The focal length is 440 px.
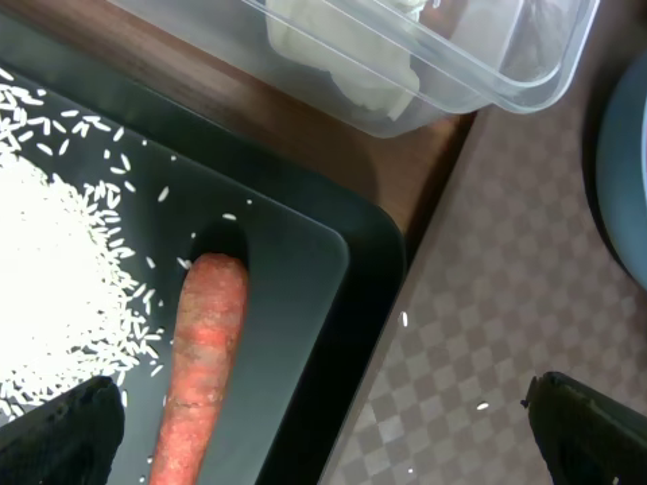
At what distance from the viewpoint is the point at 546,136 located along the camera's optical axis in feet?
0.85

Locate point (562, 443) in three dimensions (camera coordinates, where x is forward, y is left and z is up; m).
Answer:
(0.085, -0.047, -0.040)

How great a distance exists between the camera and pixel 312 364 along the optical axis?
20.9 cm

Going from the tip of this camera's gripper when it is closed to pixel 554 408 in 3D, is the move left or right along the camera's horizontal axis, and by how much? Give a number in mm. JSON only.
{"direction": "right", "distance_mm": 48}

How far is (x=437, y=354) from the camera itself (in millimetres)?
233

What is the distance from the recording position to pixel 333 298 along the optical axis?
0.21 metres

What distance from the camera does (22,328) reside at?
0.570ft

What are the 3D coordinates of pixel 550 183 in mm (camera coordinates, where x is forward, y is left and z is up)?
(260, -135, 35)

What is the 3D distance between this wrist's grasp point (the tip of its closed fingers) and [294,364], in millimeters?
117

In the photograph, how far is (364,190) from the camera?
0.733 feet

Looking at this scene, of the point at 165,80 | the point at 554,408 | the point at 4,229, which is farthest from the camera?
the point at 165,80

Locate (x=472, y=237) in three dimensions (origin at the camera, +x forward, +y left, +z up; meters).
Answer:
(0.241, -0.082, 0.003)

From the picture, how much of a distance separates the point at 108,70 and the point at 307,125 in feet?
0.30

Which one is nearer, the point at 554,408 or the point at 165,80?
the point at 554,408

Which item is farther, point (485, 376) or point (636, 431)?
point (485, 376)

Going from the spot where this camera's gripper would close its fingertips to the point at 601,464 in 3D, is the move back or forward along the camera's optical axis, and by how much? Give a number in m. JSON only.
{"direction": "back", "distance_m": 0.021}

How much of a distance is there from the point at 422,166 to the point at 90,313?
173 mm

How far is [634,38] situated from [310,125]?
234 millimetres

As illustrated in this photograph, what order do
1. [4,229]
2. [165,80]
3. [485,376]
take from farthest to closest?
[485,376], [165,80], [4,229]

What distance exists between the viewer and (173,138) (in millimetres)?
186

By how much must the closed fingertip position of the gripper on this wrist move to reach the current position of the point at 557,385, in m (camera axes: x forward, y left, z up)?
(-0.008, -0.048, 0.005)

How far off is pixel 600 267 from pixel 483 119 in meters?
0.12

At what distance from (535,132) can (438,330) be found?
131mm

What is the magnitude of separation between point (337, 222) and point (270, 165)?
44 mm

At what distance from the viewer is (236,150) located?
181 mm

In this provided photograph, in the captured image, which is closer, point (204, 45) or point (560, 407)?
point (560, 407)

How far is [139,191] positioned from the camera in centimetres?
18.8
